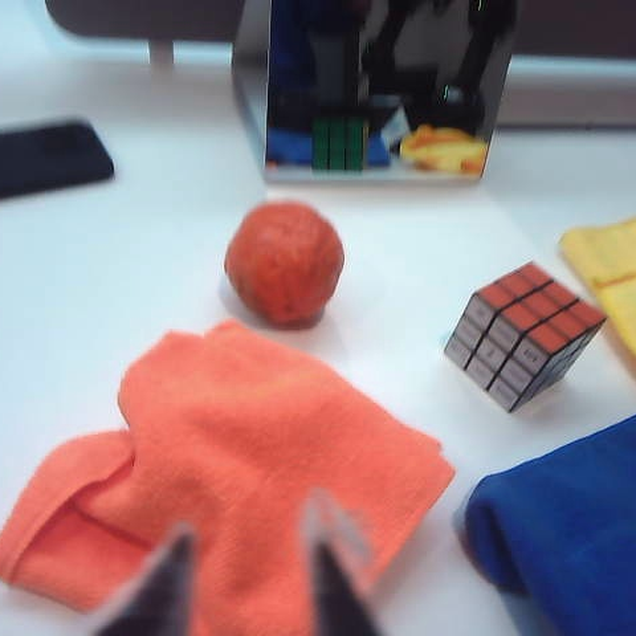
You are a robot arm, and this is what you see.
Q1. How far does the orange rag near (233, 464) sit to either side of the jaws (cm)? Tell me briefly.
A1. Roughly 2.5 centimetres left for the orange rag near (233, 464).

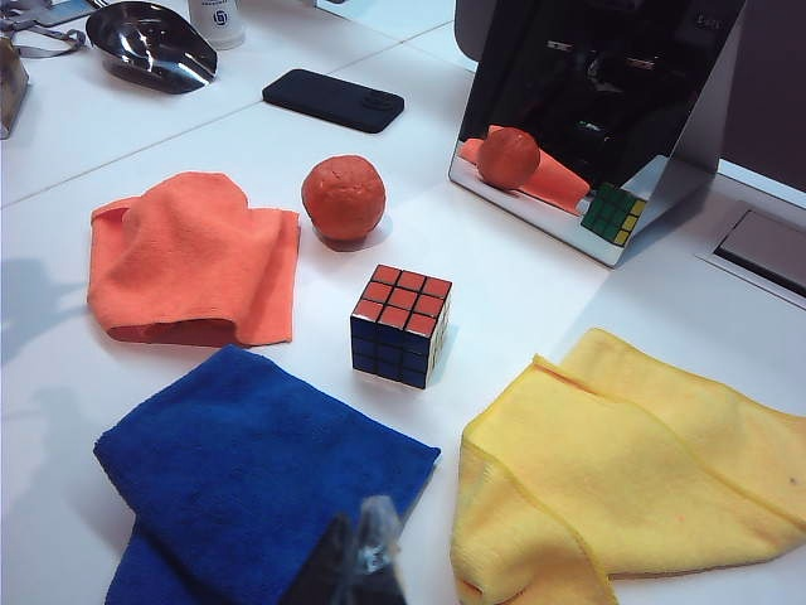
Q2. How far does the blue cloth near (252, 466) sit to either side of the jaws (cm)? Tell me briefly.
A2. Roughly 8.7 centimetres left for the blue cloth near (252, 466).

